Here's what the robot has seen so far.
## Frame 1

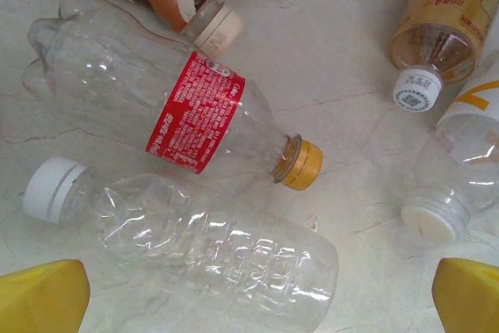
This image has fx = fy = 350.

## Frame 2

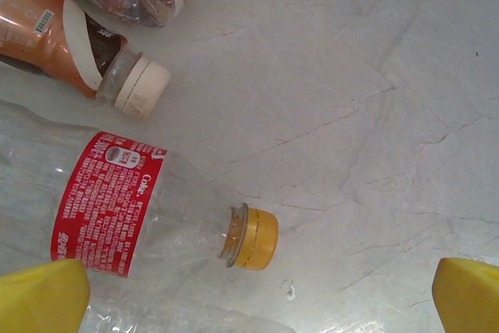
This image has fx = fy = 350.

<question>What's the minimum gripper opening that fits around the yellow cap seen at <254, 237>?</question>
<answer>about 1.6 cm</answer>
